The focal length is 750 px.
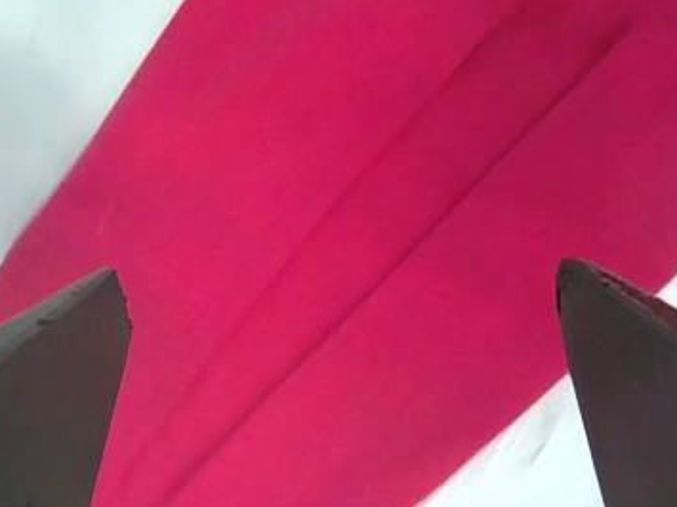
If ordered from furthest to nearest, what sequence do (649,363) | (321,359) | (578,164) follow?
(321,359) > (578,164) > (649,363)

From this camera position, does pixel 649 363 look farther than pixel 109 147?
No

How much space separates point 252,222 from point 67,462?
0.23 m

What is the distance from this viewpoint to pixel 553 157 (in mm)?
295

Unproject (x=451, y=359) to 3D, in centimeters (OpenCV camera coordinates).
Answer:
(4.9, 4.5, 32.7)

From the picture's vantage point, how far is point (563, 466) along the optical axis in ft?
1.07

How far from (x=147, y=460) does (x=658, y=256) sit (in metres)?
0.27

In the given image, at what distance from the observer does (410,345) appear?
331 mm

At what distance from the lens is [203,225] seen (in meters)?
0.35

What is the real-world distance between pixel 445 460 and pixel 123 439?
16.8 centimetres

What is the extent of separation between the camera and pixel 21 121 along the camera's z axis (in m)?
0.40

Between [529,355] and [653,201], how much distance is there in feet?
0.27

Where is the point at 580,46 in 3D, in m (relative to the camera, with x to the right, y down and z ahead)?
(0.095, -0.081, 0.285)

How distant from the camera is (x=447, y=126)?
308mm

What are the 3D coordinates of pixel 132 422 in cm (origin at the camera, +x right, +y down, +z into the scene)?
(-10.6, 8.6, 39.1)

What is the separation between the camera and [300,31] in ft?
1.06

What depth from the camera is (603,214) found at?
293 millimetres

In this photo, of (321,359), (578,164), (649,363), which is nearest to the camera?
(649,363)

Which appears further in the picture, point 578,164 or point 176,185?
point 176,185

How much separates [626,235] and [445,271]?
2.95 inches

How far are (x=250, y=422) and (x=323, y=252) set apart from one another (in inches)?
3.75

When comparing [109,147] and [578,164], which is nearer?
[578,164]

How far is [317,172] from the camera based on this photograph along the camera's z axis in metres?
0.33
